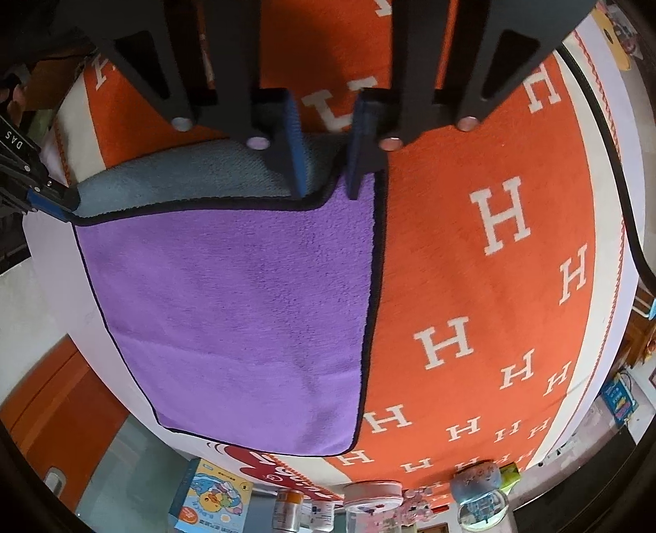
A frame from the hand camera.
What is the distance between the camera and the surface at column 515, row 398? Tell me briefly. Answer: Approximately 0.209 meters.
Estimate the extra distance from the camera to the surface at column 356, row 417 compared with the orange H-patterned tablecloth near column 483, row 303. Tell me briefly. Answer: Approximately 0.042 meters.
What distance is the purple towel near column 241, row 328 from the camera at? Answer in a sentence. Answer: It's about 0.175 meters away.
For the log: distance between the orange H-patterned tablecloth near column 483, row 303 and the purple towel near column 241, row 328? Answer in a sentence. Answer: They're about 0.184 meters apart.
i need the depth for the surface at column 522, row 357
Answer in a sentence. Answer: I'd say 0.184 meters.
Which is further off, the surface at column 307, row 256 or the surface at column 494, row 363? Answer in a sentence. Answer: The surface at column 494, row 363 is further away.
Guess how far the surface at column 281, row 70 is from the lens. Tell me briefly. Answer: 0.119 meters.
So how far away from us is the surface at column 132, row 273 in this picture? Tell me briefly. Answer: 0.167 meters or so.
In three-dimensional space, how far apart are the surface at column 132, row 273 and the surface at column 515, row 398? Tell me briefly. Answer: Roughly 0.430 meters in a straight line.
